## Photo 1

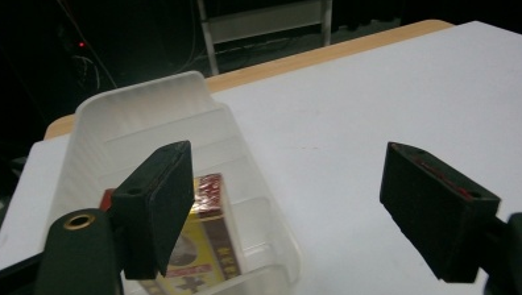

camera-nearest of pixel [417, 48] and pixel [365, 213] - Pixel [365, 213].
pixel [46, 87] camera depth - 1124 mm.
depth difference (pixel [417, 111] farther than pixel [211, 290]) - 229 mm.
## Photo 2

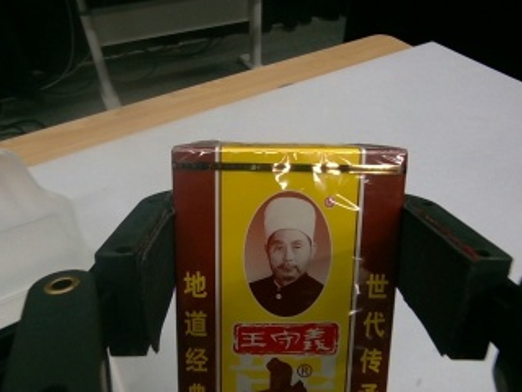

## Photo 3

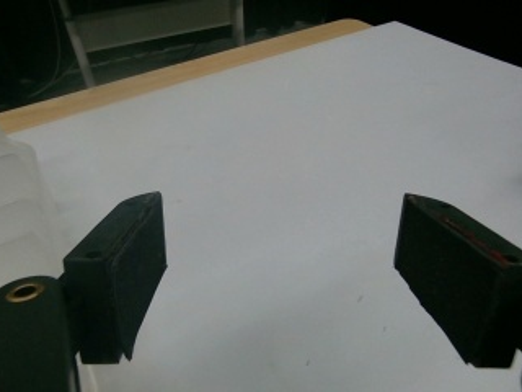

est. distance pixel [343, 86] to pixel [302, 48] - 116 mm.
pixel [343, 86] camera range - 411 mm.
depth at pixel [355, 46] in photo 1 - 544 mm.
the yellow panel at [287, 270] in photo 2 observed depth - 90 mm.
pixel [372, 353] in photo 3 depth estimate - 201 mm.
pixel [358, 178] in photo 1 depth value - 293 mm.
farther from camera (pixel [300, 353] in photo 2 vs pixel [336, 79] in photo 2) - Pixel [336, 79] in photo 2.
